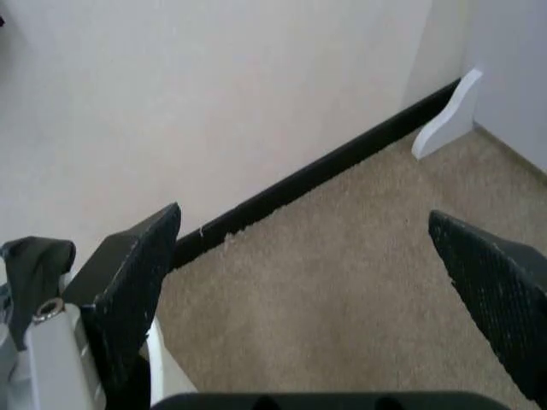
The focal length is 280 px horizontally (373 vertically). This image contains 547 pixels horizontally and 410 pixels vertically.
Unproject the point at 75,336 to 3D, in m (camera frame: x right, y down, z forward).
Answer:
(-0.044, 0.022, 0.062)

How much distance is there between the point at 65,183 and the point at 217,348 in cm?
33.4

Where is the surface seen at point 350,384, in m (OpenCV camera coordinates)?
(0.121, 0.203, 0.419)

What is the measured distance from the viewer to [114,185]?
0.49m

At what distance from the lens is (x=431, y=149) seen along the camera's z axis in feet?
1.98

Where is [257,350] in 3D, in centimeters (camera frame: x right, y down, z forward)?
(-2.3, 18.8, 48.3)

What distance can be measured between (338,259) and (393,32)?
0.34 meters

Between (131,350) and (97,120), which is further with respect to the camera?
(97,120)

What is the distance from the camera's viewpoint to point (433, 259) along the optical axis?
48.7 centimetres

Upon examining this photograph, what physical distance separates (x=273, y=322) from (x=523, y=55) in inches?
22.00

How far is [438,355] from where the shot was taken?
410mm

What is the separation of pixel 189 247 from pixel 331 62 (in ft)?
1.32

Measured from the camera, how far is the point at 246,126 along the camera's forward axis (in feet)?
1.70

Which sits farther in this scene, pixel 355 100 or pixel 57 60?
pixel 355 100

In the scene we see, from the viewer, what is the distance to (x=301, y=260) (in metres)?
0.56

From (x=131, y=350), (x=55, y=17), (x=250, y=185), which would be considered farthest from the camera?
(x=250, y=185)

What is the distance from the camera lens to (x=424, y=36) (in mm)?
547

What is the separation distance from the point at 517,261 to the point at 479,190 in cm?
56.5

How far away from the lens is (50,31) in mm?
353

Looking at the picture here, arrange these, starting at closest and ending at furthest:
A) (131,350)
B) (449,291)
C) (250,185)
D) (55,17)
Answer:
(131,350) < (55,17) < (449,291) < (250,185)

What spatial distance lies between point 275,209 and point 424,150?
0.34m

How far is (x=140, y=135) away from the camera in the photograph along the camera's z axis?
45.9cm
